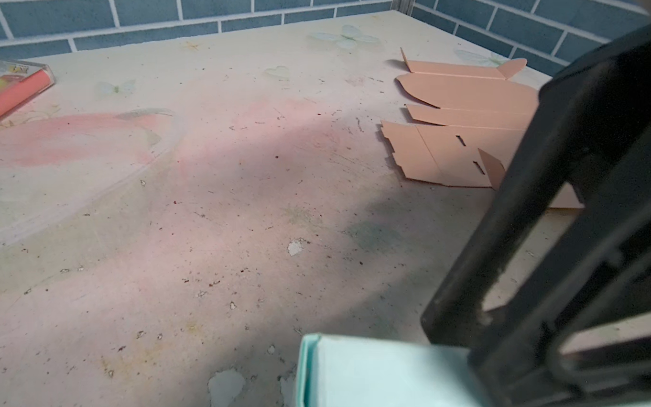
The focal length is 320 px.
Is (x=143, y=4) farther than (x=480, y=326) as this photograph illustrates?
Yes

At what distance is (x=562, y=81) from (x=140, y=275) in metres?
0.222

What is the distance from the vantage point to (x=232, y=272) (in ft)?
0.681

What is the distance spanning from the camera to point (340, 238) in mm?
244

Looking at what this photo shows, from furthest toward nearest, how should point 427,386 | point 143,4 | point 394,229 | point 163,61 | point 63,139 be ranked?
point 143,4 → point 163,61 → point 63,139 → point 394,229 → point 427,386

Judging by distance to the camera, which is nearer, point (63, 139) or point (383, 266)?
point (383, 266)

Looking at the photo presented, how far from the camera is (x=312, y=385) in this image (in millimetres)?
74

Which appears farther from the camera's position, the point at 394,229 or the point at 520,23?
the point at 520,23

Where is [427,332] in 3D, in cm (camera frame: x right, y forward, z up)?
(2.7, 8.5, -3.3)

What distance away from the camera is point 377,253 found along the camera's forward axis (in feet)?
0.785

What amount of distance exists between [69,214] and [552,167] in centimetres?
28.0

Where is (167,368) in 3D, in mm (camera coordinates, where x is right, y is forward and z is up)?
(-85, 156, -82)

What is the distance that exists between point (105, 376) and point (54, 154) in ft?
0.691

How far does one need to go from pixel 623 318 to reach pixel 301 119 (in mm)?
314

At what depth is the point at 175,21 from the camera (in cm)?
50.9

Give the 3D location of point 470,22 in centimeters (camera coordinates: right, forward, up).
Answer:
(28.0, 71.1, 32.6)

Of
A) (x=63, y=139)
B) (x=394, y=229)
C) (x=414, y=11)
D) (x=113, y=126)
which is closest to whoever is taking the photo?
(x=394, y=229)

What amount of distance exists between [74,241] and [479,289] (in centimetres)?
24.4

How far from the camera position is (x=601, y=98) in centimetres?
9.4

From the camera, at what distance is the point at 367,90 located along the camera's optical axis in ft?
1.449

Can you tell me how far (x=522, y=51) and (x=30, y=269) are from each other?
0.774 meters

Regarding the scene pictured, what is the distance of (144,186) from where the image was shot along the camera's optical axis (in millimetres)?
253

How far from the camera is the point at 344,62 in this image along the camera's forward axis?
500 mm
